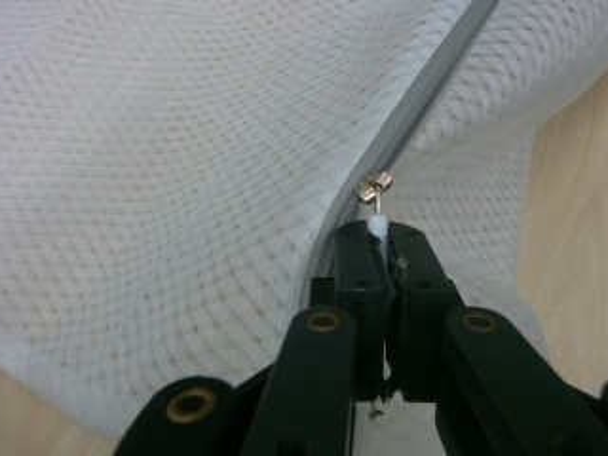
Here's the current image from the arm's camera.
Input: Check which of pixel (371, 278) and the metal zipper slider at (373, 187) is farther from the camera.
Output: My answer is the metal zipper slider at (373, 187).
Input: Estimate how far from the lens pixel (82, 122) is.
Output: 0.212 meters, roughly.
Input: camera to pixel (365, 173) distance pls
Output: Maybe 0.130 meters.
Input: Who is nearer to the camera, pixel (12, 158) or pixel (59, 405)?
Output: Pretty sure it's pixel (59, 405).
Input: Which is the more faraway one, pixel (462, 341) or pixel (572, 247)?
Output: Pixel (572, 247) is further away.
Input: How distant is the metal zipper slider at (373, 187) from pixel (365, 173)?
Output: Somewhere around 0.005 meters.
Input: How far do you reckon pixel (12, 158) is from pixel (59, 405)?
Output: Estimated: 0.116 meters.
